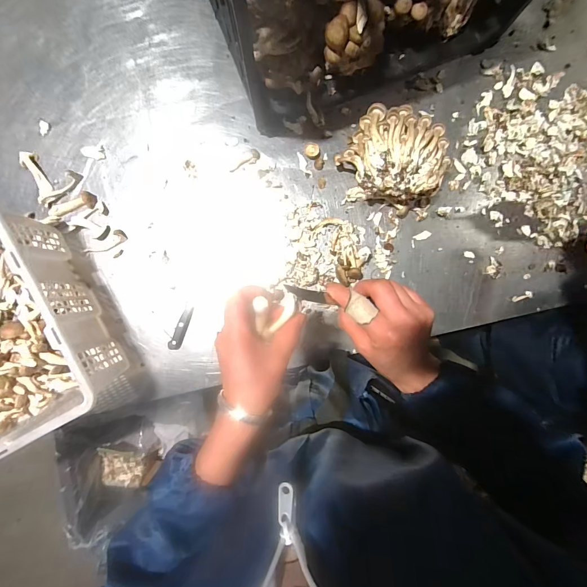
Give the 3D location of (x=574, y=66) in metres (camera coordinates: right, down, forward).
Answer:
(0.558, -0.452, 0.648)

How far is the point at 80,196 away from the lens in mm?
613

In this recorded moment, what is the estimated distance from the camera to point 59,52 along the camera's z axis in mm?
622

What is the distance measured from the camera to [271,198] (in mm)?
617

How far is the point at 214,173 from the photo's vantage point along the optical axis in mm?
623

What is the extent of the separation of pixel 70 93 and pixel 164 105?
0.18 meters

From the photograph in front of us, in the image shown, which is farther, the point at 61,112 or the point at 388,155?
the point at 61,112

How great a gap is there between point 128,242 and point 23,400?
355 millimetres

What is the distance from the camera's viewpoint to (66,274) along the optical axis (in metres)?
0.62

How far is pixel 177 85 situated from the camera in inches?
24.55

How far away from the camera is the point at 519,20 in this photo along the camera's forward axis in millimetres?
656

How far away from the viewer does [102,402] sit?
2.065 ft

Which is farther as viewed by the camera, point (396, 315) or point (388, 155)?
point (388, 155)

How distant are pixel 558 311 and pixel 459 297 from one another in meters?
0.22

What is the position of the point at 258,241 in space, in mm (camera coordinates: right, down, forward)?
(-68, -100, 626)

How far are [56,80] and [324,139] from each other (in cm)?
52.6

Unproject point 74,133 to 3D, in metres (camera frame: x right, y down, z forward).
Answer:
(-0.419, -0.305, 0.623)

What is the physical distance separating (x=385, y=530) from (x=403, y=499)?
25 mm

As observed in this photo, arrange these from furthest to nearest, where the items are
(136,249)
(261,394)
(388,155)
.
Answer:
(136,249) → (388,155) → (261,394)

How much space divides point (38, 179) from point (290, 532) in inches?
28.28

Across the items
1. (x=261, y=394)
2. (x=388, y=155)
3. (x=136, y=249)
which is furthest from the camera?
(x=136, y=249)

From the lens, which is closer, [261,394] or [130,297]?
[261,394]

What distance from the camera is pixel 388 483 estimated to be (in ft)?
0.81
